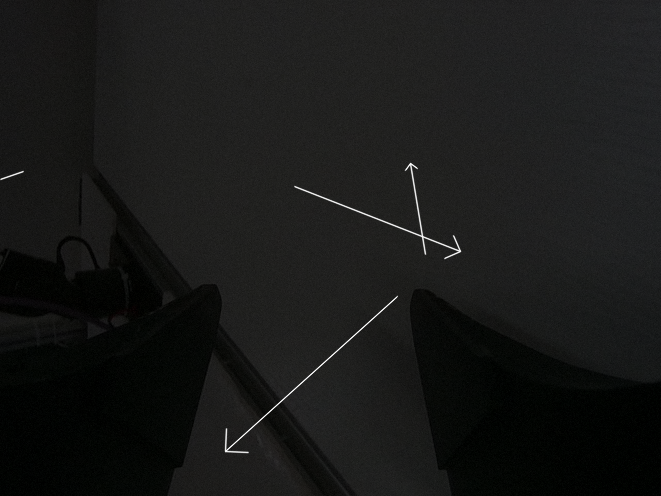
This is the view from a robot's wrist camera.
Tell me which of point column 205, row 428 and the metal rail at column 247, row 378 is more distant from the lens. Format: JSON {"value": "point column 205, row 428"}
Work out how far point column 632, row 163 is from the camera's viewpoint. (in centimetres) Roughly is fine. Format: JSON {"value_cm": 13}
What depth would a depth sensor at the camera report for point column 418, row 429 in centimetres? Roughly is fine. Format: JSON {"value_cm": 20}
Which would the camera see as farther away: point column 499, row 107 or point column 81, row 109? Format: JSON {"value": "point column 81, row 109"}
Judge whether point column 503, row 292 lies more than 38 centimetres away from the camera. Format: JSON {"value": false}
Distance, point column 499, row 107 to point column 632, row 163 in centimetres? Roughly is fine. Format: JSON {"value_cm": 5}
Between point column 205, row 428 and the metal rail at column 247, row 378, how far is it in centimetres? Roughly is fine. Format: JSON {"value_cm": 11}
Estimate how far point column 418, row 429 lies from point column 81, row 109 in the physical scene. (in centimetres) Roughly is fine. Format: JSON {"value_cm": 71}
